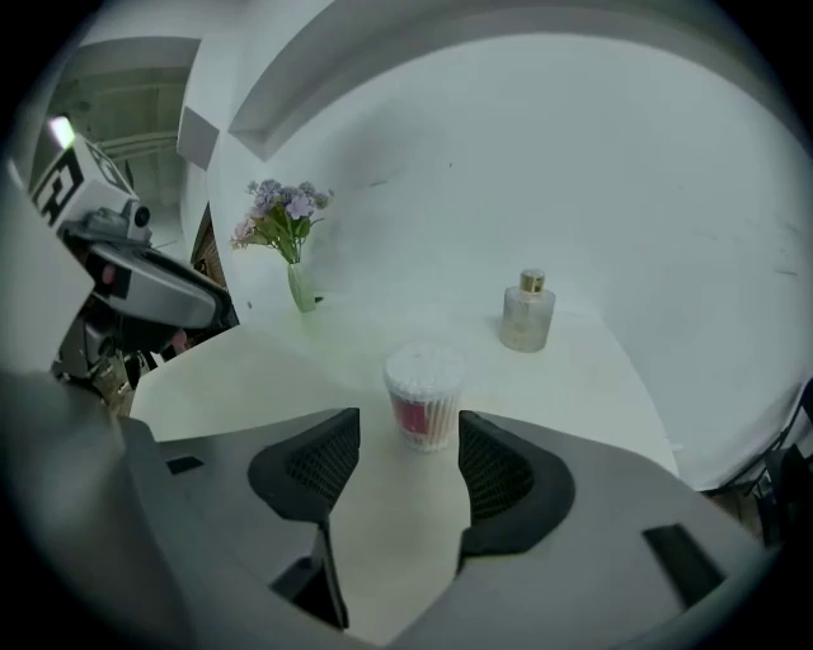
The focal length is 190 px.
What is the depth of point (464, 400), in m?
0.18
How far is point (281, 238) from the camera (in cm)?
36.9
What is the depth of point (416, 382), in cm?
11.1
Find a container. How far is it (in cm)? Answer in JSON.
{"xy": [426, 396], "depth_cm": 10.7}
